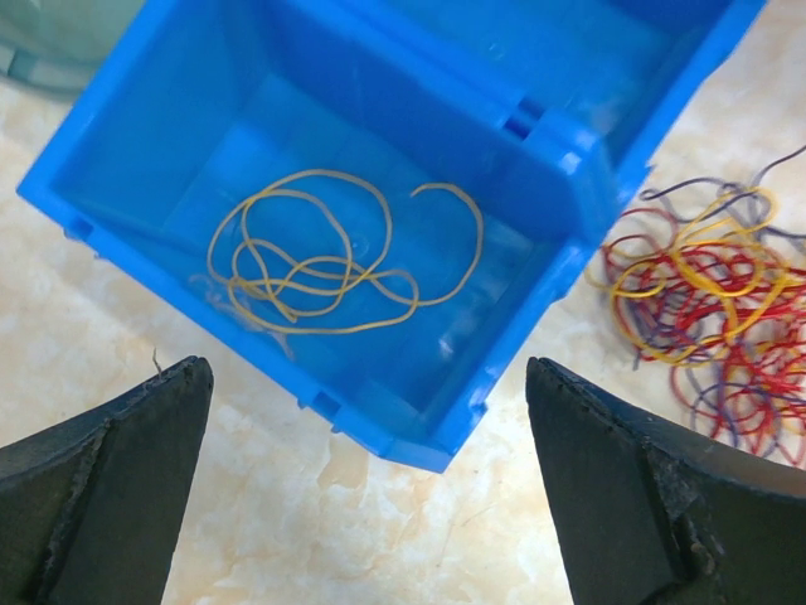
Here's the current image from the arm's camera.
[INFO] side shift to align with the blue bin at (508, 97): right: 6.0 cm
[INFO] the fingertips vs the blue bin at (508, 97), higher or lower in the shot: lower
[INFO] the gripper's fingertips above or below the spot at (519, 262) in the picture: below
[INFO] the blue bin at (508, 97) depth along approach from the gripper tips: 13.2 cm
